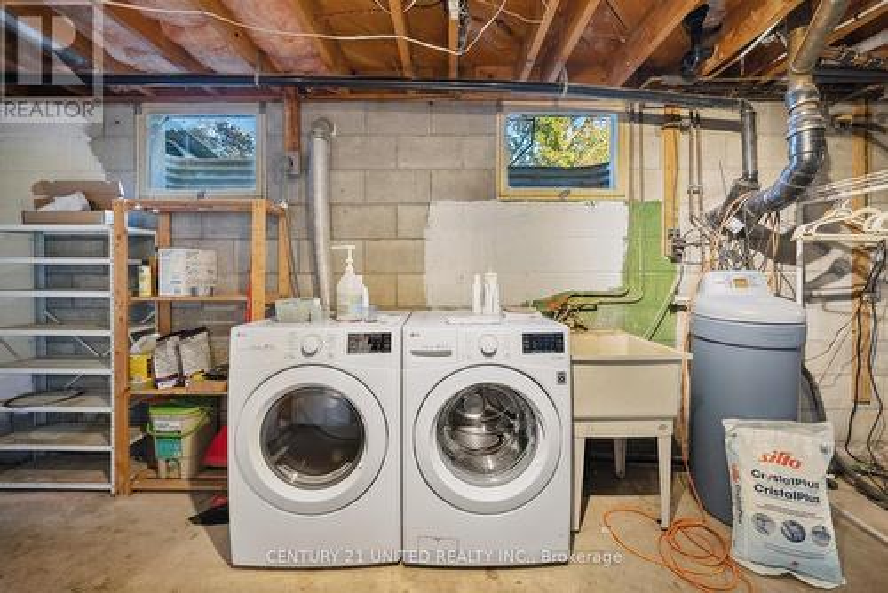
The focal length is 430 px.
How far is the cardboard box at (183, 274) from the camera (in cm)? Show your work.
Endpoints: (158, 271), (217, 271)
True size ≈ 30.0 cm
Size in the image = 217 − 158 = 59 px
Distance from the camera = focal length × true size ÷ size in the image = 430 × 30.0 ÷ 59 = 218.6 cm
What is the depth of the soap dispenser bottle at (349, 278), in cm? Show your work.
Endpoints: (347, 243), (351, 320)
True size ≈ 33.2 cm
Size in the image = √((351 − 347)² + (320 − 243)²) = 77 px
Distance from the camera = focal length × true size ÷ size in the image = 430 × 33.2 ÷ 77 = 185.4 cm
